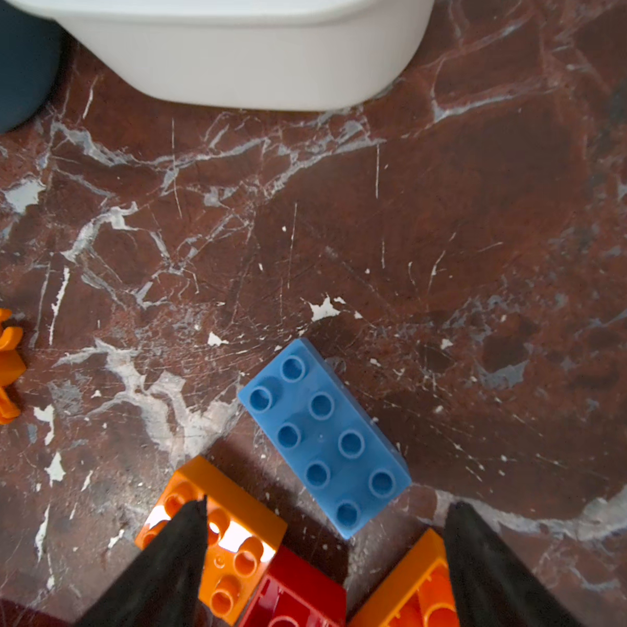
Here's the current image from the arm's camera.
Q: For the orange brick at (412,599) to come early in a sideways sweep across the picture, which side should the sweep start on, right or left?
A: right
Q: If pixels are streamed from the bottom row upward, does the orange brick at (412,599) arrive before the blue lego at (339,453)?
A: yes
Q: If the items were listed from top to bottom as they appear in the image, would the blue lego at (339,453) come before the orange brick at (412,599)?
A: yes
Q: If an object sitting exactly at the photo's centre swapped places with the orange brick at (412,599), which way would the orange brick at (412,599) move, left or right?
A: left
